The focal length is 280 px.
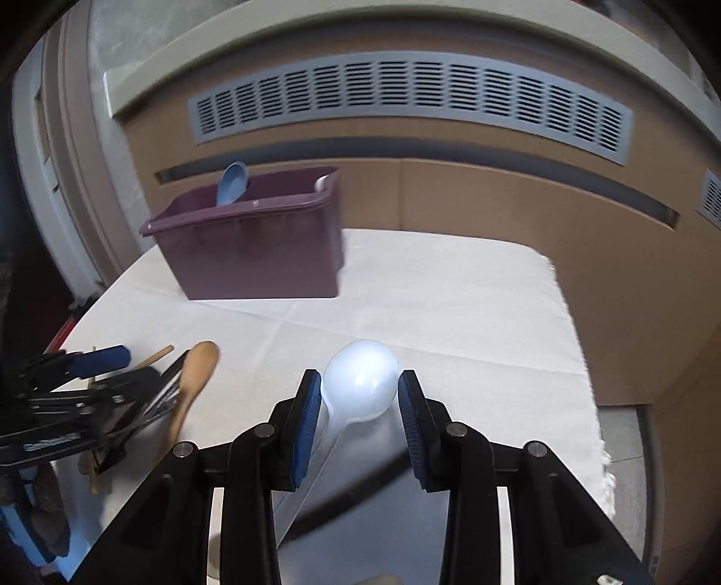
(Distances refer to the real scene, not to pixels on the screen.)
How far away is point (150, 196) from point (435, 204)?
0.527 meters

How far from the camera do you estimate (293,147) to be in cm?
30.8

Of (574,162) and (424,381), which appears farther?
(574,162)

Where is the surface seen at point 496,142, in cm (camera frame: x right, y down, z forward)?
(15.1, -17.9, 24.0)

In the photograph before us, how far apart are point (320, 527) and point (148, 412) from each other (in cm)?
16.8

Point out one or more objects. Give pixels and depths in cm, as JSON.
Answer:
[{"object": "white spoon", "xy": [360, 382], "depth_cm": 12.9}, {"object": "grey vent", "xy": [405, 98], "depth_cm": 23.4}, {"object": "wooden spoon", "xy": [194, 382], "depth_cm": 18.9}]

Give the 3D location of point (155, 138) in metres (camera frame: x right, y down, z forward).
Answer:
(-0.350, -0.288, 0.317)

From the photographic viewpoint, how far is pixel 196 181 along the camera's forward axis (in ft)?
1.211

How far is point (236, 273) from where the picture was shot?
244 mm

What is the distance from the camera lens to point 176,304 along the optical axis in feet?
0.890

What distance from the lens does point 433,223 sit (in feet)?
1.095

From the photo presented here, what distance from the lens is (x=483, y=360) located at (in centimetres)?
19.7

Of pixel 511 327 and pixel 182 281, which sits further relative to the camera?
pixel 182 281

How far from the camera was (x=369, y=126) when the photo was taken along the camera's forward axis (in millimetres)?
268

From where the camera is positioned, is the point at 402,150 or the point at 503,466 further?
the point at 402,150

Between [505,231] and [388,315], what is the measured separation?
0.666 feet

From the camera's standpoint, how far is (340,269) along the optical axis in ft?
0.940

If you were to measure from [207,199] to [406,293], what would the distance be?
0.238 meters
